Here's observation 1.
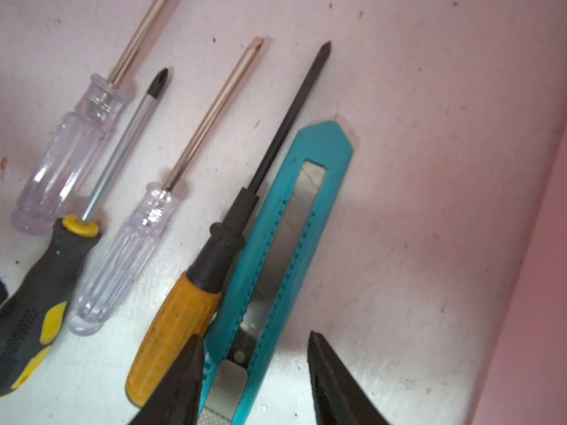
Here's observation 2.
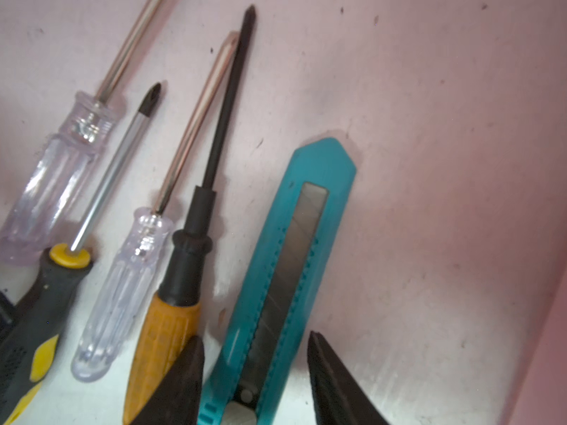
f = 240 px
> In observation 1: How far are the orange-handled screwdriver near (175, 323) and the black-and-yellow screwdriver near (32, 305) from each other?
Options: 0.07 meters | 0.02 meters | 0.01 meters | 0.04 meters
0.07 meters
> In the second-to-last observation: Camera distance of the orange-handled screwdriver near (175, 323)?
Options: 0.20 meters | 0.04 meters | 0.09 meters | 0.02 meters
0.09 meters
